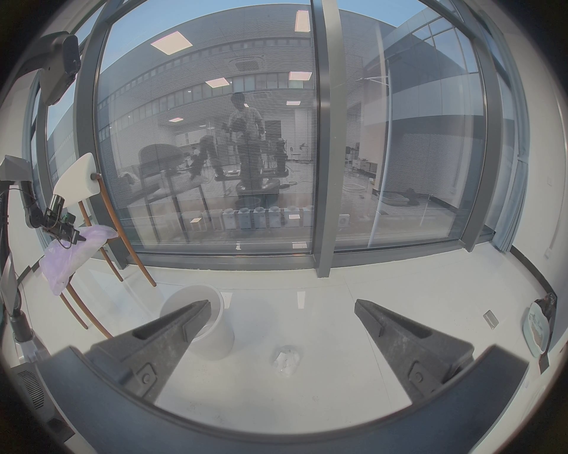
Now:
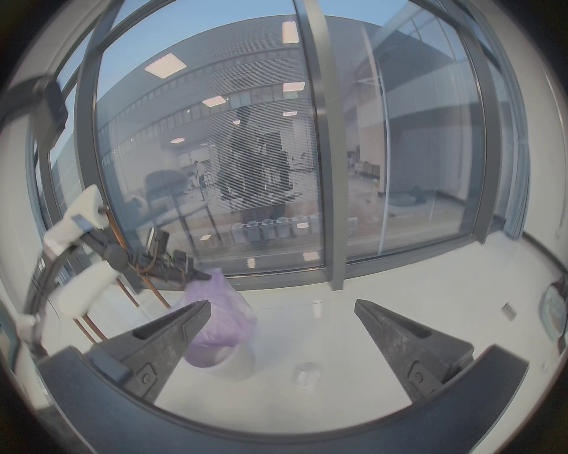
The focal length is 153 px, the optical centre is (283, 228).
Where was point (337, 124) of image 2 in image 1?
[339, 117]
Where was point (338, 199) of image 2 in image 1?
[332, 192]
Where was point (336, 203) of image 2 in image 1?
[330, 196]
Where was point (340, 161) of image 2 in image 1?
[337, 154]
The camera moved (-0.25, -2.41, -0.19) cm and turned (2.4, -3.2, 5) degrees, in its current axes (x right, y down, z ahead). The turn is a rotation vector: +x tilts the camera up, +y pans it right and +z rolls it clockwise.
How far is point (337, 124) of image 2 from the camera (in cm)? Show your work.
In image 1: (339, 117)
Lens distortion: too large to triangulate
Depth ≈ 45.0 cm
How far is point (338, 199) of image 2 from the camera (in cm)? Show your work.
In image 1: (332, 192)
Lens distortion: small
Corrected for the turn = (332, 192) rotated by (-2.4, 3.2, -5) degrees = (338, 194)
Parallax in y = 194 − 199 = -5 px, too small to triangulate
Depth ≈ 57.0 cm
